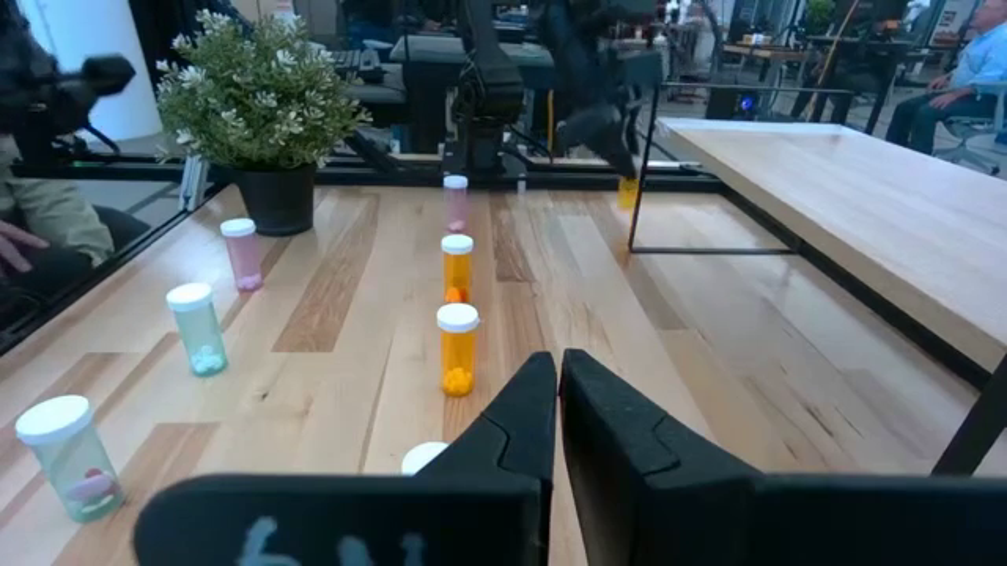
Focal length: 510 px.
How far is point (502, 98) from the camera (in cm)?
66.5
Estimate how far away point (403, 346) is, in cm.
39.9
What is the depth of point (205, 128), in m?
0.474
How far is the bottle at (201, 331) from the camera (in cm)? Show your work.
True span ≈ 6.6 cm
Opposite edges: (186, 285), (215, 373)
Span in the image = sqrt((215 - 186)^2 + (373 - 285)^2) = 93 px
Distance = focal length * true span / span in the image = 510 * 6.6 / 93 = 36.2 cm
